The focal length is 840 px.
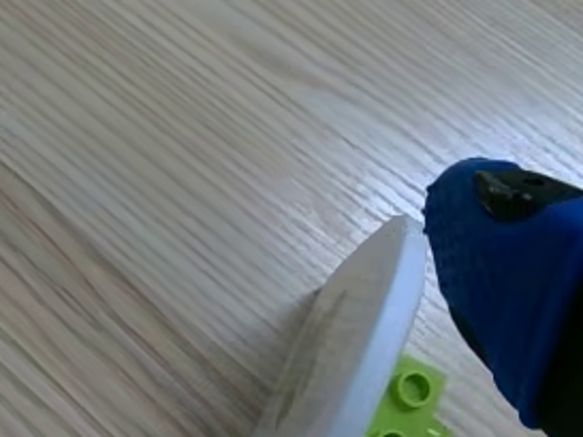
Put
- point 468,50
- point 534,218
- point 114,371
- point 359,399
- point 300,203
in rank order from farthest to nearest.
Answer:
point 468,50 → point 300,203 → point 114,371 → point 359,399 → point 534,218

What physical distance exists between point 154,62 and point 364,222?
0.270 feet

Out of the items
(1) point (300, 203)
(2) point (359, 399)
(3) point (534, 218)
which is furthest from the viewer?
(1) point (300, 203)

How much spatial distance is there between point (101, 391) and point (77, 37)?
0.11 meters

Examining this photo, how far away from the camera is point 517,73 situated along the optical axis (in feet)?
0.92

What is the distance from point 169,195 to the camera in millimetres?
252

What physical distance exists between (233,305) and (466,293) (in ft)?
0.47

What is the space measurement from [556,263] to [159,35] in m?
0.20

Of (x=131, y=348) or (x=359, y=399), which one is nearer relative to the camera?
(x=359, y=399)

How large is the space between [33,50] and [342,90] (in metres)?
0.10

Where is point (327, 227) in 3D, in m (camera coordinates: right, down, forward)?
(0.010, 0.002, 0.256)

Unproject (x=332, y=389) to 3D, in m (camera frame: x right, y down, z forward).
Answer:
(0.007, 0.032, 0.163)

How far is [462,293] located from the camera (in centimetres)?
10.9

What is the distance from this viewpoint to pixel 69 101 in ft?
0.83

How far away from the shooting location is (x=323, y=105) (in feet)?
0.88

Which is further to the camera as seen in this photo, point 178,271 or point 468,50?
point 468,50

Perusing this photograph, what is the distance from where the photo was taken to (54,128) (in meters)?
0.25

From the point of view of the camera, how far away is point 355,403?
15.5 centimetres

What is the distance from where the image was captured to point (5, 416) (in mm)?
228

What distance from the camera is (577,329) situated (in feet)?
0.31

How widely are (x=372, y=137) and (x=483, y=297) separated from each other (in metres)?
0.17

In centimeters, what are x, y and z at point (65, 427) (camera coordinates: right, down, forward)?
(-6.3, 5.8, 23.0)
